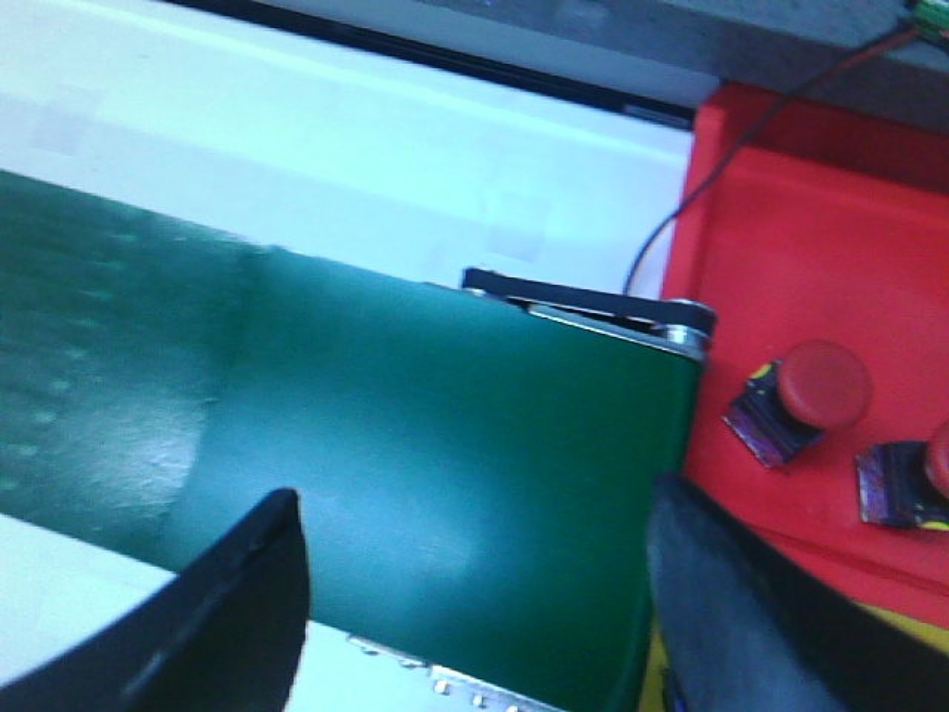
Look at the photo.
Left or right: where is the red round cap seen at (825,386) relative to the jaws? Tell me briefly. Looks like right.
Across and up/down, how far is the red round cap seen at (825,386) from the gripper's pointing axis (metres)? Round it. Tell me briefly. You'd move 0.14m right and 0.05m down.
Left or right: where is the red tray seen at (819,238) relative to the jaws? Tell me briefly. Looks like right.
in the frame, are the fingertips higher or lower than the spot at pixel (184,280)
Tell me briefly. The fingertips are lower in the frame.
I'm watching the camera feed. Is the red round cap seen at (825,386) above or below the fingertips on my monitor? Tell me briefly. The red round cap seen at (825,386) appears above the fingertips in the photo.
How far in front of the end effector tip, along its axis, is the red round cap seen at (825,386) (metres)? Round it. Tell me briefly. About 0.17m along the axis.
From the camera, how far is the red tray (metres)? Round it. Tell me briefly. Close to 0.40m.
